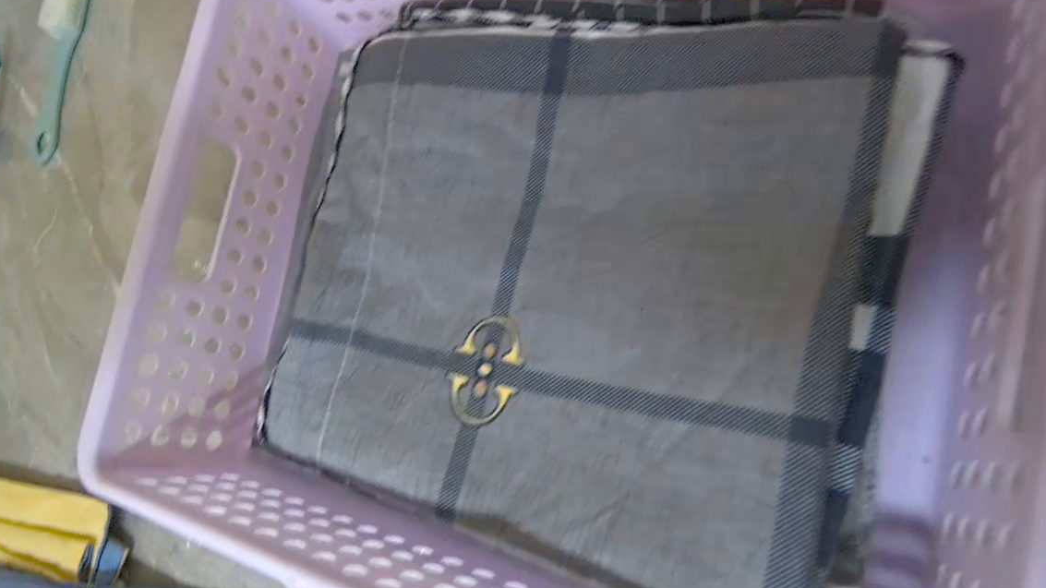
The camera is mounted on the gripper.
- the grey cloth at pixel [595, 201] real width: 21.4 cm
- measured depth of the grey cloth at pixel [595, 201]: 24.1 cm
